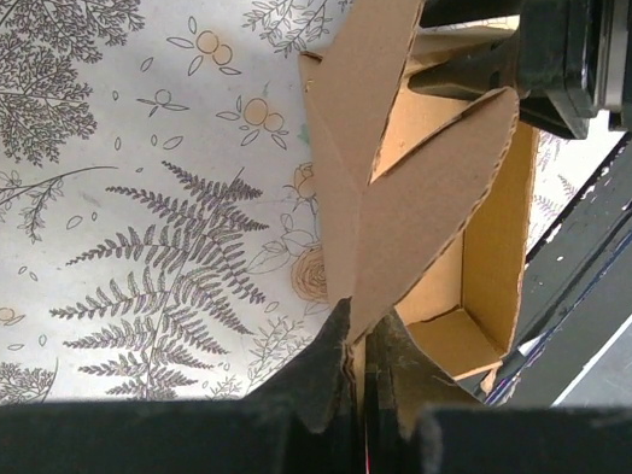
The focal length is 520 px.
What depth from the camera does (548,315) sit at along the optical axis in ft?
1.176

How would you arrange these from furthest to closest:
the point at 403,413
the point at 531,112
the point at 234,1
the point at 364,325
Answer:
the point at 234,1
the point at 531,112
the point at 364,325
the point at 403,413

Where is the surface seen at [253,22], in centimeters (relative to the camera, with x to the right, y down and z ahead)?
(-2.7, -9.6, 23.8)

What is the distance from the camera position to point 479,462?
3.0 centimetres

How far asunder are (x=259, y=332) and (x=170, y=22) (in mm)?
168

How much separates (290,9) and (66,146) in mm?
117

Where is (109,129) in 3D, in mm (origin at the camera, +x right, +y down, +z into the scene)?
(-91, -48, 244)

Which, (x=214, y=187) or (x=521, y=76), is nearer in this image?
(x=521, y=76)

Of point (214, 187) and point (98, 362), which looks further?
point (98, 362)

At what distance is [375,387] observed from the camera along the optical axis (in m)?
0.083

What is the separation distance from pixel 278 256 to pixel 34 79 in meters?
0.136

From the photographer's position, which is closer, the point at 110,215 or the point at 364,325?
the point at 364,325

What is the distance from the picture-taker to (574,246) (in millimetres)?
338

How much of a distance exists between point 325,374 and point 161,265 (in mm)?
204

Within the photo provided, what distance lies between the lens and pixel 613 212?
0.334 metres

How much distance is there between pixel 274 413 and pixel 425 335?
28.0cm

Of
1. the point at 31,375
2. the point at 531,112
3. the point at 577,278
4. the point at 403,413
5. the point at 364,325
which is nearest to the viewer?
the point at 403,413

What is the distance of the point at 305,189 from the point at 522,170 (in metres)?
0.111

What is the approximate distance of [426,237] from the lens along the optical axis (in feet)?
0.357

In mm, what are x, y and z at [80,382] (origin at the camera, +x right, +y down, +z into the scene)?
(-126, 79, 293)

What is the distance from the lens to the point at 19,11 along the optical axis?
219 mm

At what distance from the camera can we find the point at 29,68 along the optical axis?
22.8 cm

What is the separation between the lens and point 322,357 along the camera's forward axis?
0.098m
